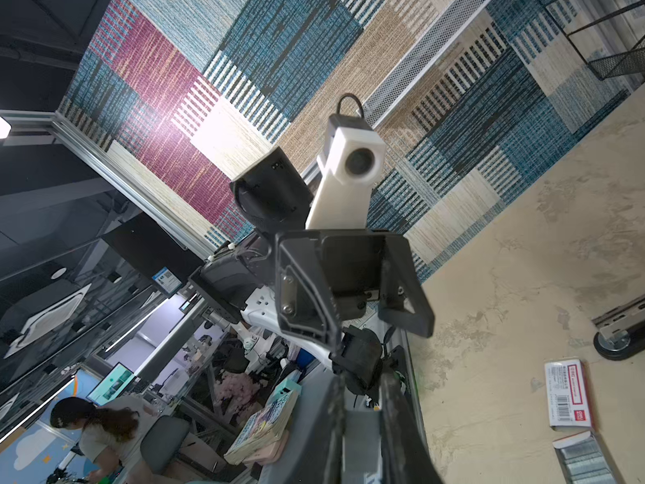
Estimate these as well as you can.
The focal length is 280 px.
What lateral offset separates the staples near (583, 460) from the gripper's fingertips? Tell me briefly.
Around 21cm right.
Robot, how far up or down in your own frame do you need to shift to line up with the staples near (583, 460)? Tell me briefly.
Approximately 21cm down.
How far should the end effector advance along its axis to be level with the staples near (583, 460)? Tell me briefly.
8cm more.
